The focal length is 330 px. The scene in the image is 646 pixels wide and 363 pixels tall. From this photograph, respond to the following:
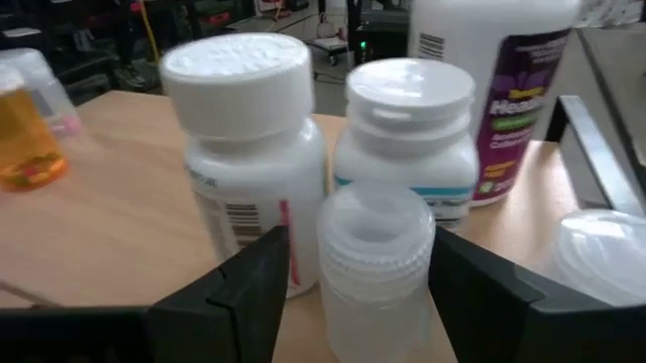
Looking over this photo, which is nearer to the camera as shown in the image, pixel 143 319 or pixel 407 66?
pixel 143 319

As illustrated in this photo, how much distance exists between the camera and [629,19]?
334.1 centimetres

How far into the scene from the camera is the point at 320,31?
11.144ft

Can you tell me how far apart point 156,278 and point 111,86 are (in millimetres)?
298

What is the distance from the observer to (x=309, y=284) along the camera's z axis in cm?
13.6

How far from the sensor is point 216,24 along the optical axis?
3.653m

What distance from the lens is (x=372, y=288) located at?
85 mm

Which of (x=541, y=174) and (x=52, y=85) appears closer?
(x=541, y=174)

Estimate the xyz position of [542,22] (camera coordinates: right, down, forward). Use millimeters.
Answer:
(75, -56, 115)

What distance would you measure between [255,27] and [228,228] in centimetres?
426.8

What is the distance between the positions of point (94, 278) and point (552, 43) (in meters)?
0.213

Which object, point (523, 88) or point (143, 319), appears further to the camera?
point (523, 88)

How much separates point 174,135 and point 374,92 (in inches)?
7.87

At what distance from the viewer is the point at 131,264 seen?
0.497ft

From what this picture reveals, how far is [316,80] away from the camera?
2.771 m

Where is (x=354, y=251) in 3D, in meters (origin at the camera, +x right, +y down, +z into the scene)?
(0.006, 0.018, 0.085)

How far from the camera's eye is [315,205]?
114 millimetres

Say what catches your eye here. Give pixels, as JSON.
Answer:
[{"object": "clear bottle", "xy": [375, 264]}]
